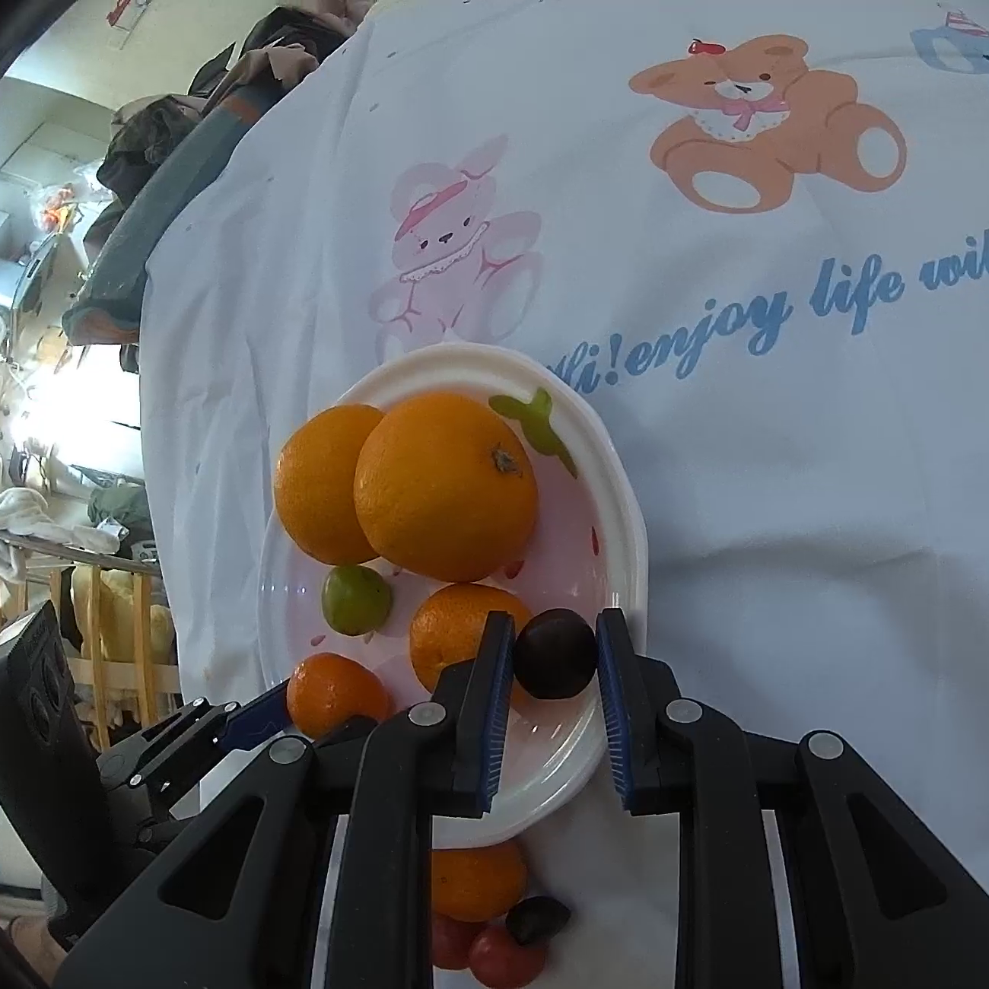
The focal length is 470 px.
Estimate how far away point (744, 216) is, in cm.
12.9
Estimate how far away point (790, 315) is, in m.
0.120
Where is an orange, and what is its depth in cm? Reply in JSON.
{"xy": [444, 482], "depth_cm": 13.1}
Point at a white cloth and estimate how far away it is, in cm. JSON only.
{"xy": [909, 506], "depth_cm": 9.5}
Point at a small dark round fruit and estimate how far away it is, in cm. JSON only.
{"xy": [554, 647], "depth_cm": 11.2}
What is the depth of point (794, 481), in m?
0.115
